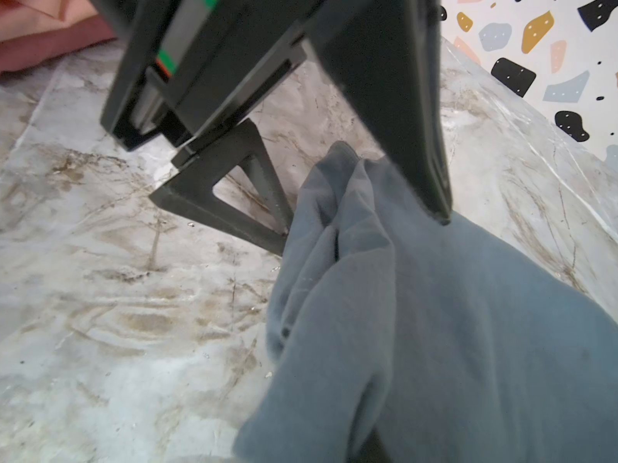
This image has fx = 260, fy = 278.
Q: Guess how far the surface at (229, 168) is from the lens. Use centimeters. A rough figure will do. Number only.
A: 13
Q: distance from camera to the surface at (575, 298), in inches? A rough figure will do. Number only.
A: 8
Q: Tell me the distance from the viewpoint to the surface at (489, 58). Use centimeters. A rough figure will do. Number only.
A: 35
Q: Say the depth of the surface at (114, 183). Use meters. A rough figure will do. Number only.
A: 0.18
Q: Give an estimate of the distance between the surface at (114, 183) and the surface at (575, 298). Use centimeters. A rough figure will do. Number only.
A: 35
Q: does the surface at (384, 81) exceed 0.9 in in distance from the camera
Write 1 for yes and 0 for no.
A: 1
